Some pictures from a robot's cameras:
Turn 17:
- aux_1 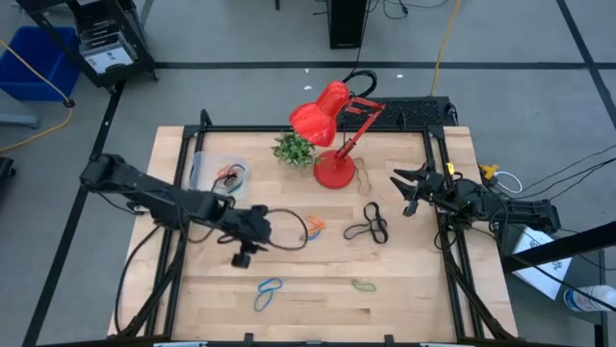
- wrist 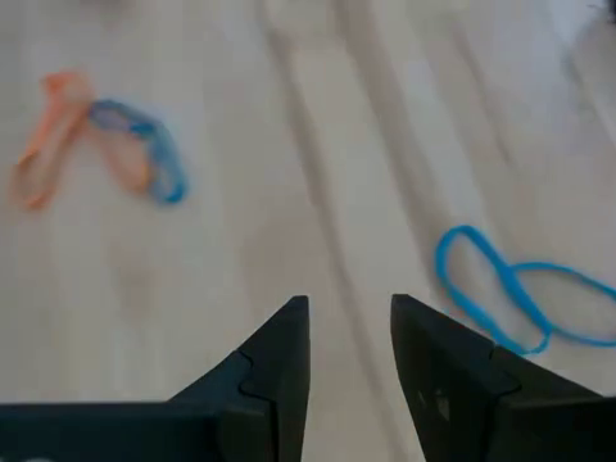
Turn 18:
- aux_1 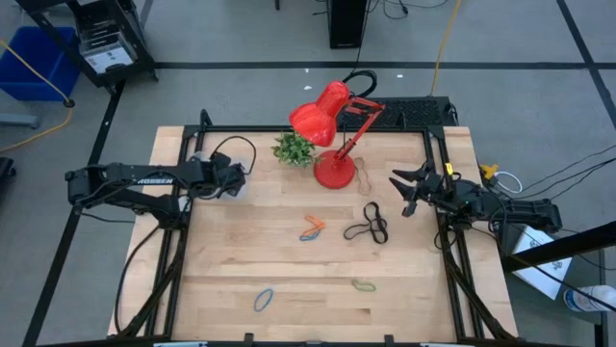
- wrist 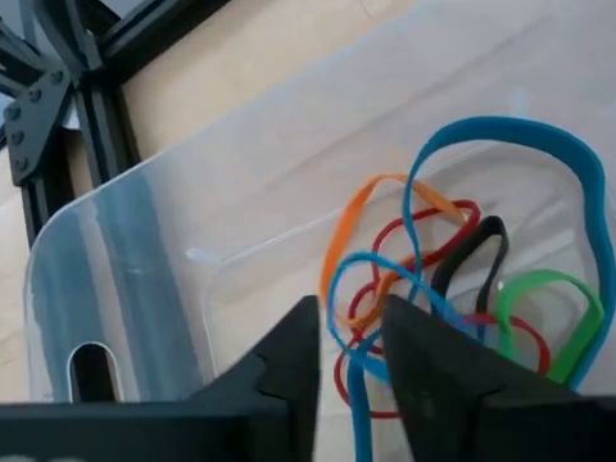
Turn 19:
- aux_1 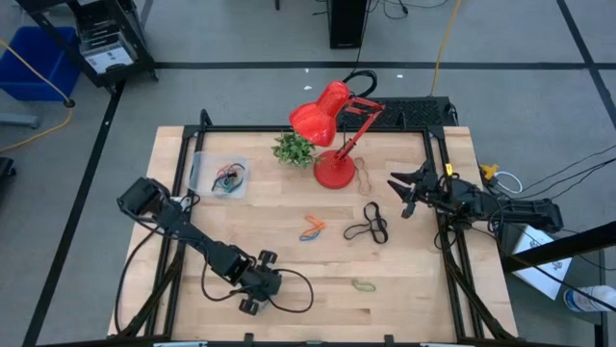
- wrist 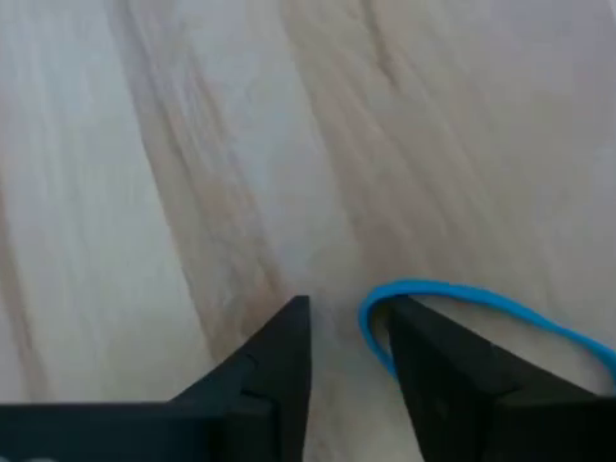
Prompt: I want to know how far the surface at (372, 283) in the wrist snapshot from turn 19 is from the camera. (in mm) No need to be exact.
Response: around 111 mm

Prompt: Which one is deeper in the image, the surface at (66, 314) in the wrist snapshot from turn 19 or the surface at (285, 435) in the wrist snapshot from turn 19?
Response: the surface at (66, 314) in the wrist snapshot from turn 19

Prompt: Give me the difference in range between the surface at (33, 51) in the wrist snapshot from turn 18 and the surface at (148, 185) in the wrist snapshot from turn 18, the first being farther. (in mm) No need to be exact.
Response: around 1336 mm

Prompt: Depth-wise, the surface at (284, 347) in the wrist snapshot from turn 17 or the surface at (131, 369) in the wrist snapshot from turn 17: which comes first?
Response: the surface at (284, 347) in the wrist snapshot from turn 17

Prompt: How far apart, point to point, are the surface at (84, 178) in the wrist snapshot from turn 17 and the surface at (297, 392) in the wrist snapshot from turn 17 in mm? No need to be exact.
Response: around 200 mm

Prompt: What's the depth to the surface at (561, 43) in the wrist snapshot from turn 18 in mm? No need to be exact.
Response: around 170 mm

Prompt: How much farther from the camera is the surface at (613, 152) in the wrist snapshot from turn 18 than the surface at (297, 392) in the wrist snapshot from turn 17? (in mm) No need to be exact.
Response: 76 mm

